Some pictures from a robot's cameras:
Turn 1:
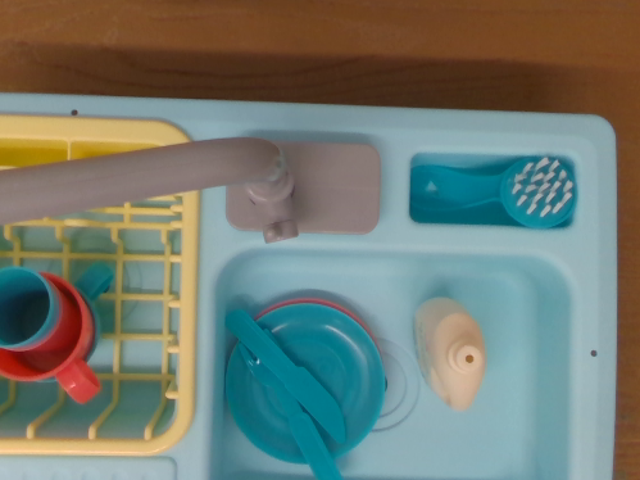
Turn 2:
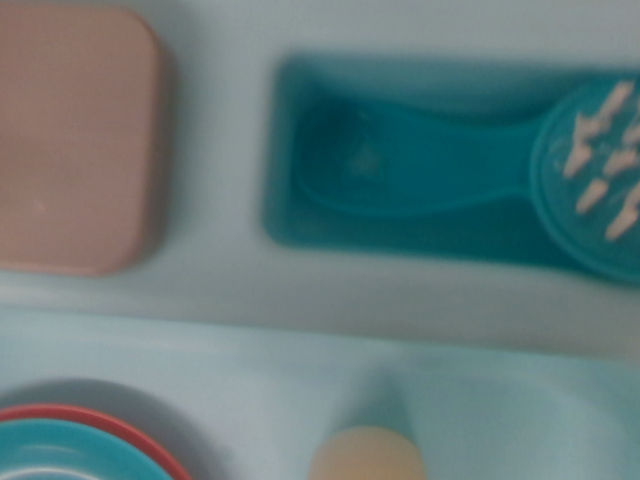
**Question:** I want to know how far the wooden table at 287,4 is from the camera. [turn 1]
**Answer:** Approx. 53.6 cm

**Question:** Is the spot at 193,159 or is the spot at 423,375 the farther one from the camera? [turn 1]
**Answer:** The spot at 423,375

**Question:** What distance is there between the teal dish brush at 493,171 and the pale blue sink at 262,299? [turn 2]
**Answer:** Approx. 5.6 cm

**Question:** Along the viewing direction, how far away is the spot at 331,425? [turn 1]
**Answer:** Approx. 47.9 cm

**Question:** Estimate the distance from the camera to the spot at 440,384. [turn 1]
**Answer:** Approx. 43.6 cm

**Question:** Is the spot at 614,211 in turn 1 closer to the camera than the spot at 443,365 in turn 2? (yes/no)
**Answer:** No

